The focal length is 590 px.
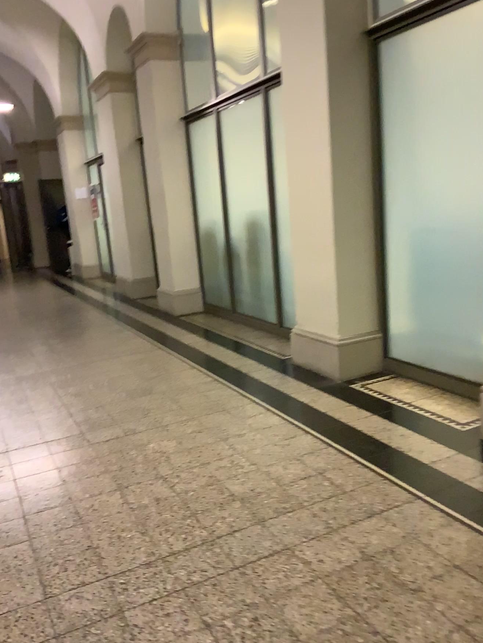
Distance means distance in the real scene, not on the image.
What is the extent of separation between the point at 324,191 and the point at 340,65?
783mm

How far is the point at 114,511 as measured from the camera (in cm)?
242

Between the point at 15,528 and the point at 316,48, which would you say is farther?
the point at 316,48

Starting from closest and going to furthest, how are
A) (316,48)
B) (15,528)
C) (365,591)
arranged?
1. (365,591)
2. (15,528)
3. (316,48)

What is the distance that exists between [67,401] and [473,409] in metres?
2.49

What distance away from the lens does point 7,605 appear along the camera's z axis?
1.89m

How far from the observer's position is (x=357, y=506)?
2.32 metres

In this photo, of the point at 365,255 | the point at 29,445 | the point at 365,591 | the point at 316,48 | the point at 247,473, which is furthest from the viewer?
the point at 365,255

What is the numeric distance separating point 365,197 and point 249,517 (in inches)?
93.7

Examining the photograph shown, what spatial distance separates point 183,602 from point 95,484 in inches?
38.0

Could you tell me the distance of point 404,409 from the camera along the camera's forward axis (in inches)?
129

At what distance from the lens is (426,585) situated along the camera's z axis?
182cm

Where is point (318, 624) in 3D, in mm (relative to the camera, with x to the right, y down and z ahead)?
(222, 871, 1700)

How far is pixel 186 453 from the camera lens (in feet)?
9.57

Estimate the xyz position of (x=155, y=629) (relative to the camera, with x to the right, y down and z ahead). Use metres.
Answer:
(-0.25, 0.90, 1.73)

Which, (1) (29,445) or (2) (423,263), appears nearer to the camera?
(1) (29,445)

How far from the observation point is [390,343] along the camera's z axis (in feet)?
13.4

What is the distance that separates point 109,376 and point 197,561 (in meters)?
2.51

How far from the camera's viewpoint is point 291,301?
4624mm

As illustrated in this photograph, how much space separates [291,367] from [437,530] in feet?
7.24

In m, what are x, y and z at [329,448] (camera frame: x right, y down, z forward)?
(0.43, 0.62, 2.86)

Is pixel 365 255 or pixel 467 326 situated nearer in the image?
pixel 467 326

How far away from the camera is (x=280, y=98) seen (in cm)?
391
